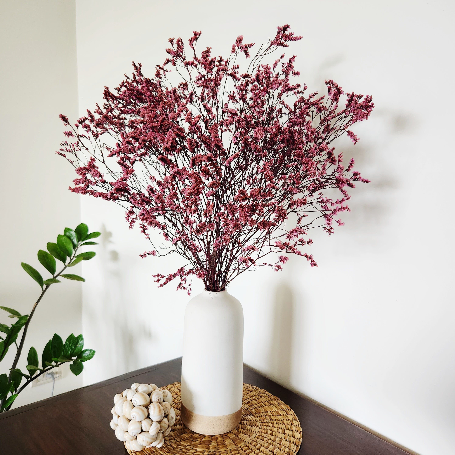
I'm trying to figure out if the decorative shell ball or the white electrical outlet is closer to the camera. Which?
decorative shell ball

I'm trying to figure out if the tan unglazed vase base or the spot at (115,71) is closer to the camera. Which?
tan unglazed vase base

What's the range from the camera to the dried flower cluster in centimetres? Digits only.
94.3

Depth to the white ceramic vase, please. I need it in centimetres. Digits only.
102.3

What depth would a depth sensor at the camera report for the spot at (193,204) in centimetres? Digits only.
91.2

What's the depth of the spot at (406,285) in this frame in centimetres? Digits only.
103.4

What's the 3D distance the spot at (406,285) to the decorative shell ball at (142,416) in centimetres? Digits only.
52.2

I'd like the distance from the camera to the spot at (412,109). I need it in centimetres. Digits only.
100.8

